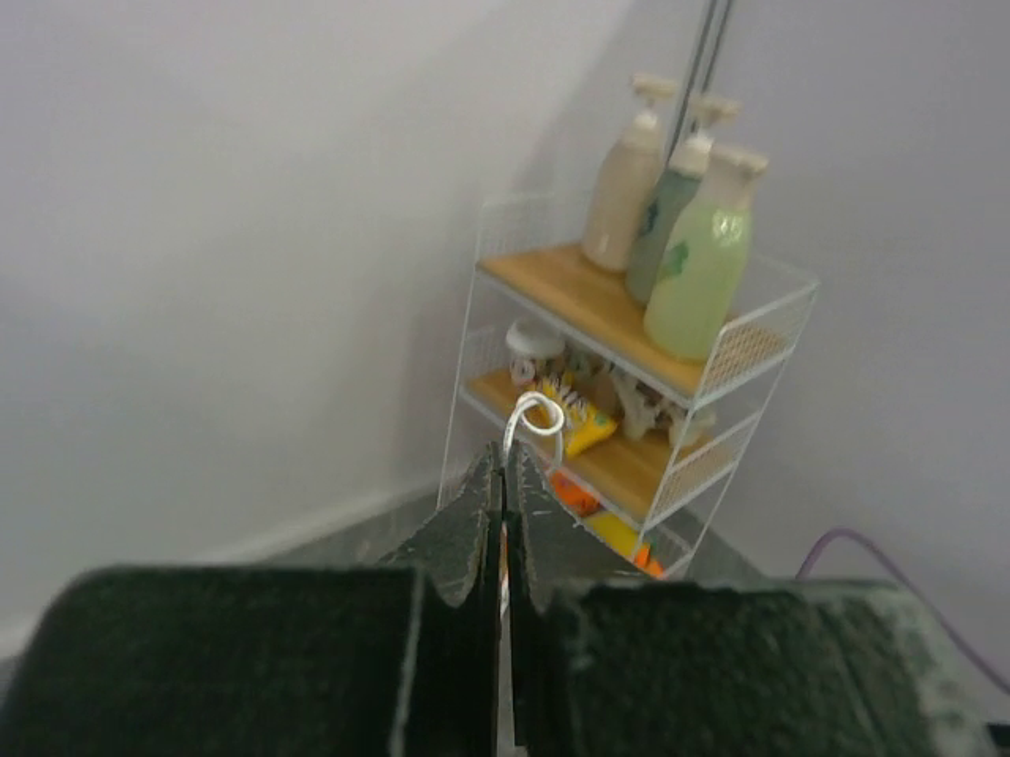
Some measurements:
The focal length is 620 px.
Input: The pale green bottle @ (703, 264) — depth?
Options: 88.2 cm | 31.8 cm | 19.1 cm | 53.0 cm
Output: 53.0 cm
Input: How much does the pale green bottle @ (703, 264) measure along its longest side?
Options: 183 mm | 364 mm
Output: 183 mm
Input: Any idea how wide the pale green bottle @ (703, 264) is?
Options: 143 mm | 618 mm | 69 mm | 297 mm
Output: 69 mm
